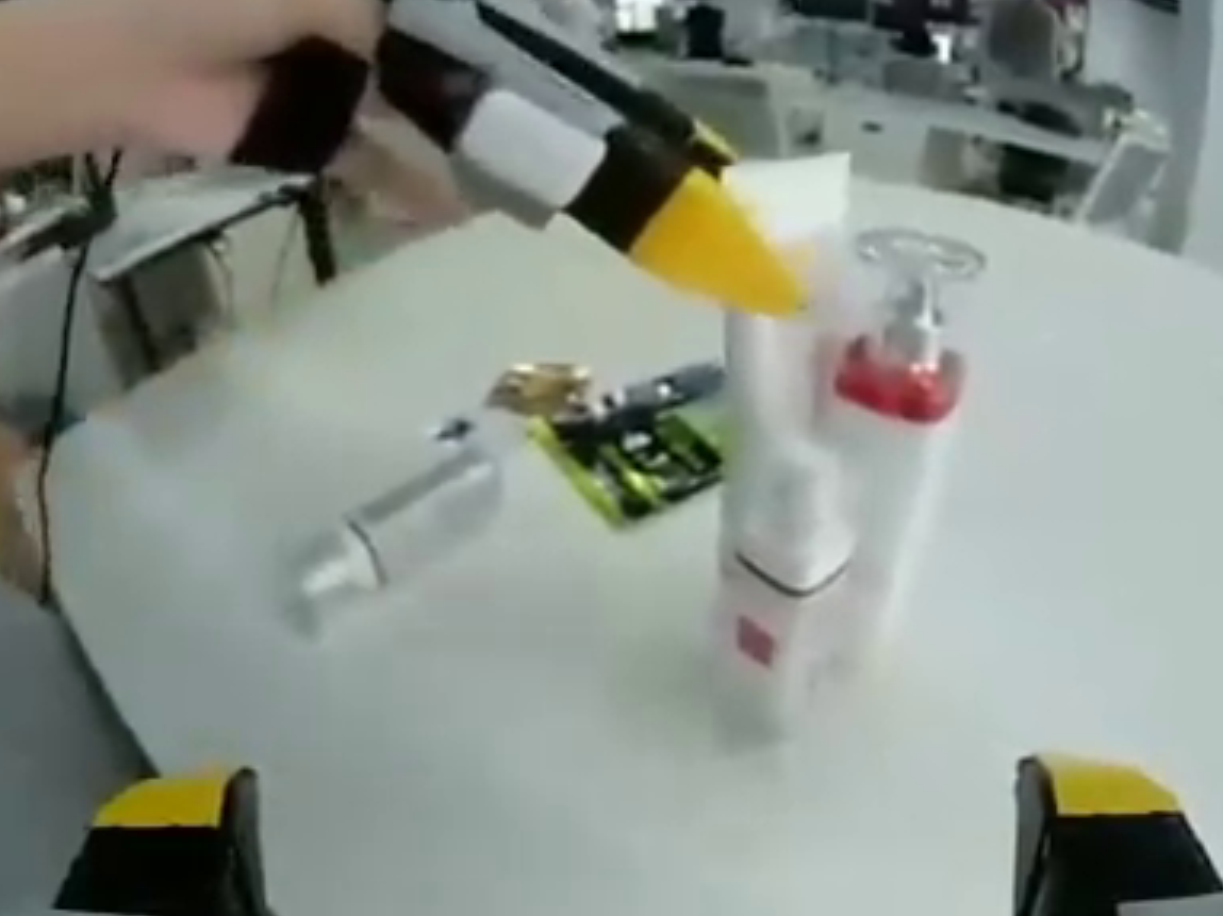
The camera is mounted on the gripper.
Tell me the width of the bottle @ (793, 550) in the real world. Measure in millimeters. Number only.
37

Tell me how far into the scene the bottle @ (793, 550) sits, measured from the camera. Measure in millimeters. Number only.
187

